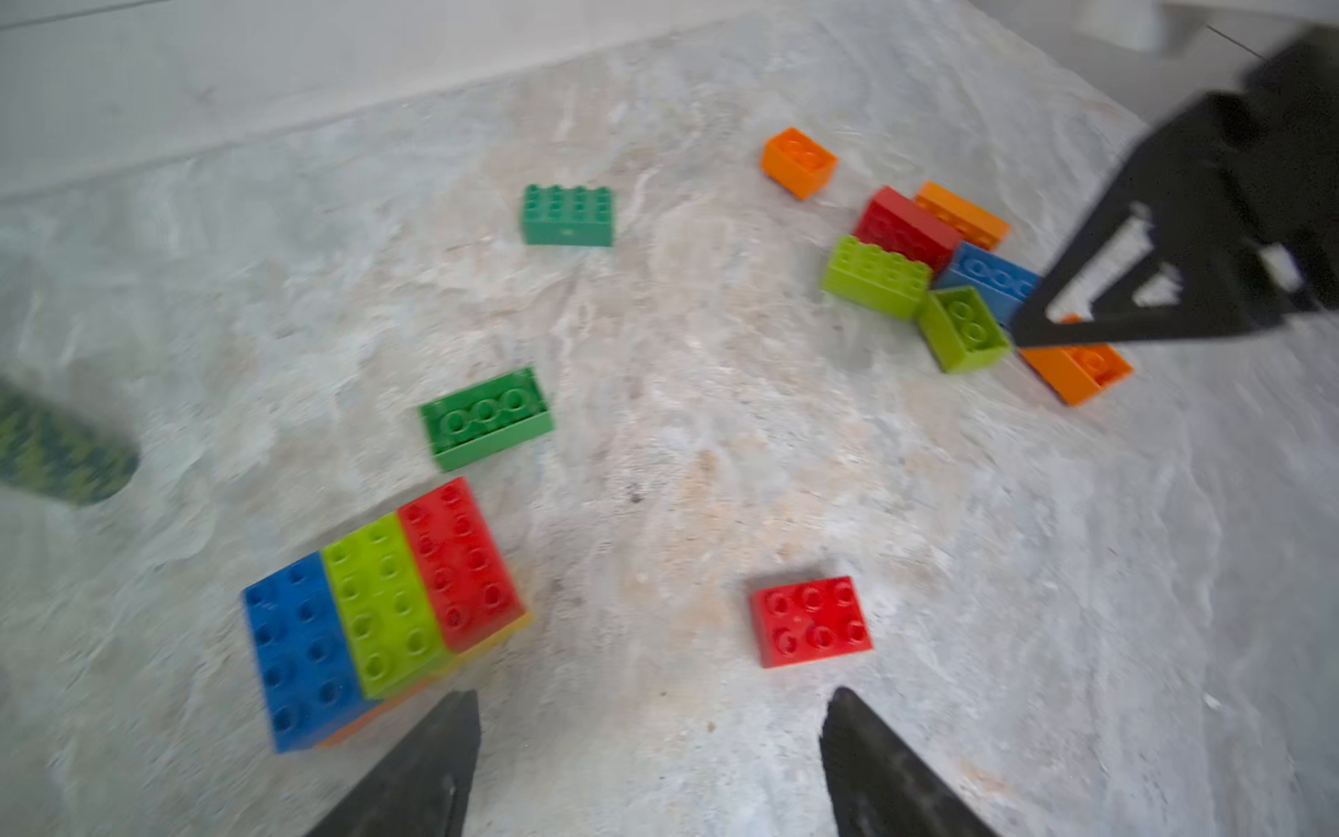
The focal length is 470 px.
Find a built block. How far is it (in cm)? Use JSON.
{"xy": [806, 617], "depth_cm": 21.3}
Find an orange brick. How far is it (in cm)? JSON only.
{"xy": [797, 161], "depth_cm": 34.9}
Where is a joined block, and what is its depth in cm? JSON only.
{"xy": [955, 321], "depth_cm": 29.1}
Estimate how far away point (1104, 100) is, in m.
0.434
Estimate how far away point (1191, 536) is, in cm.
25.6
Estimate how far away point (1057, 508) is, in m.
0.259
